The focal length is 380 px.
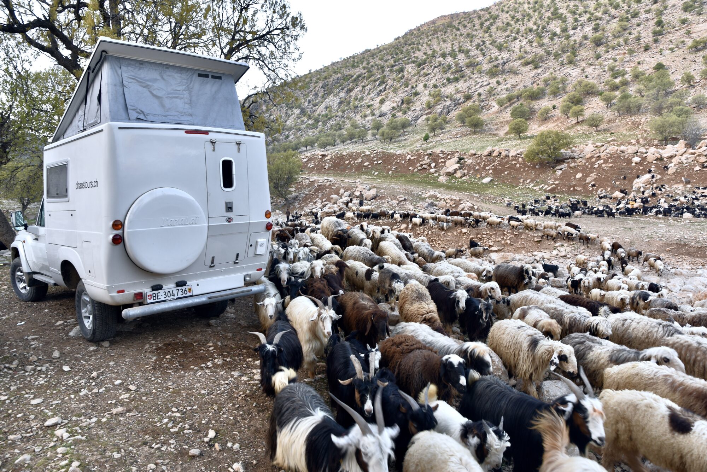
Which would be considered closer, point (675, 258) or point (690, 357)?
point (690, 357)

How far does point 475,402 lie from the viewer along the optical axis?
418 centimetres

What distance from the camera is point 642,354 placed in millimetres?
4891

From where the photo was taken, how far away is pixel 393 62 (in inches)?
2758

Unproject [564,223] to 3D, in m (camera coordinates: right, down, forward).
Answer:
(9.59, -0.56, 17.47)

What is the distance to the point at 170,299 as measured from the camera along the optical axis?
5094mm

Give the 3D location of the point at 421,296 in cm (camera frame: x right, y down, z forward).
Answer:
(129, 115, 729)

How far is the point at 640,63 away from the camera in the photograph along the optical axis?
41625mm

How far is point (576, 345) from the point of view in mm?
5523

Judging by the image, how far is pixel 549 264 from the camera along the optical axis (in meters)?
12.3

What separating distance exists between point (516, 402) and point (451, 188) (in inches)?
908

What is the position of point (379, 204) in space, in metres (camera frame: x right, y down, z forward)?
(1.41, -1.75, 21.14)

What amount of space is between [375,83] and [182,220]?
224 feet

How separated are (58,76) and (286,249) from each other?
9.38m

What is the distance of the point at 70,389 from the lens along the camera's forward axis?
4.53 m

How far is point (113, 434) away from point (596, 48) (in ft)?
199

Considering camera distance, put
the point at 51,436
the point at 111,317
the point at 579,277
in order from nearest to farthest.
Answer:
the point at 51,436 < the point at 111,317 < the point at 579,277

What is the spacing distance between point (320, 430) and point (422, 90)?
6138 centimetres

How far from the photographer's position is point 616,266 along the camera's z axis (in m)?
13.4

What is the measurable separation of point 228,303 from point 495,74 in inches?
2221

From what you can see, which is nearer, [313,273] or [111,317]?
[111,317]

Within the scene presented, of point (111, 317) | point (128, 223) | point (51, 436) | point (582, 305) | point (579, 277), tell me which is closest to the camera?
point (51, 436)
